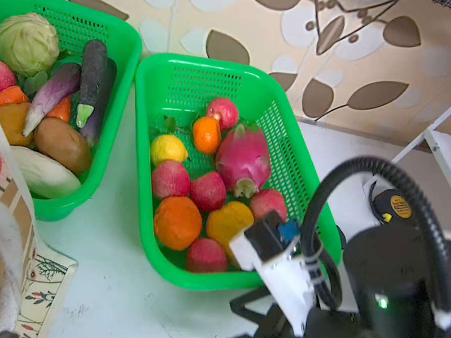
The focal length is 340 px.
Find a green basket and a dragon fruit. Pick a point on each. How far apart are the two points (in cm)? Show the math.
Green basket: pixel (178, 82), depth ≈ 60.4 cm
Dragon fruit: pixel (242, 162), depth ≈ 51.0 cm
Offset across the image ≈ 16.6 cm
Depth offset = 60.4 - 51.0 = 9.4 cm
Total distance = sqrt(offset across the image^2 + depth offset^2) = sqrt(16.6^2 + 9.4^2) = 19.1 cm
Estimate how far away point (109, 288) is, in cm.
42.9
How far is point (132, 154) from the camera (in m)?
0.558
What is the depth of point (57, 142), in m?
0.451
